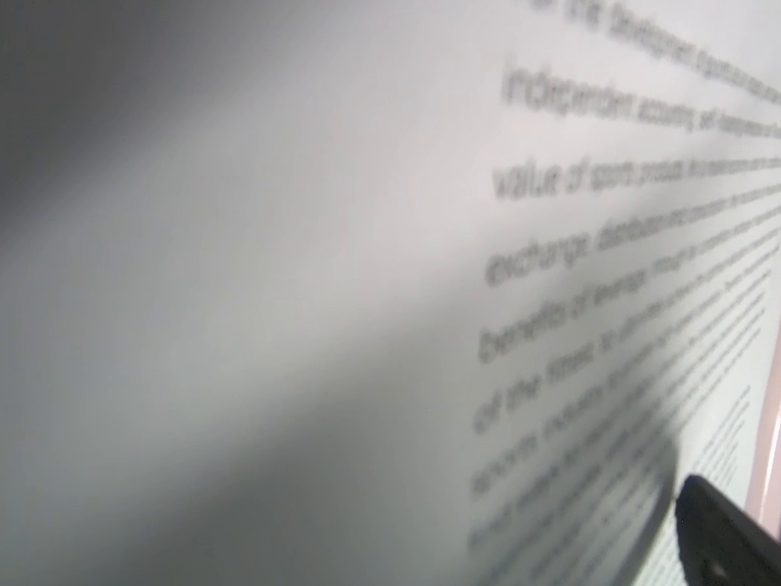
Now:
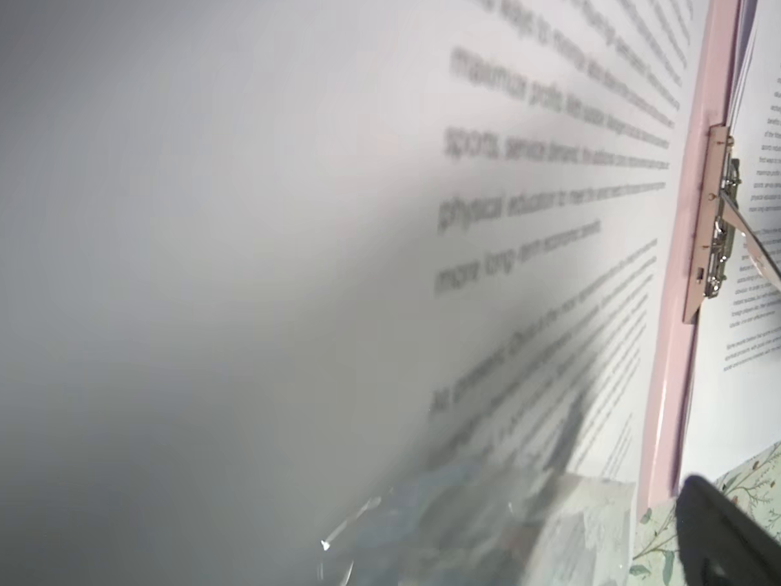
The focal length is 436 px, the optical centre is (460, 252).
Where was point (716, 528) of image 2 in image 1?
on the gripper
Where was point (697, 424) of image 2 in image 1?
out of view
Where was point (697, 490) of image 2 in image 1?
on the gripper
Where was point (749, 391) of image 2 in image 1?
out of view
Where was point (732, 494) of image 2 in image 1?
out of view
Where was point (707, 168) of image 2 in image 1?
out of view
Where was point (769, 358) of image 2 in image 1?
out of view
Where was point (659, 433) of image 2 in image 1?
hidden
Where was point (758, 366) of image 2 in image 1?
out of view
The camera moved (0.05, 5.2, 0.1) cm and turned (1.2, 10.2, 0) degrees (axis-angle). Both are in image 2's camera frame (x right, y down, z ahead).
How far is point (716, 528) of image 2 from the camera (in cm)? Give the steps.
Same point in image 1: it moves with the camera, so can't triangulate
Estimated depth ≈ 8.0 cm
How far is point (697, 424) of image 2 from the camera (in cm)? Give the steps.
Same point in image 1: out of view, so can't triangulate
Estimated depth ≈ 26.6 cm
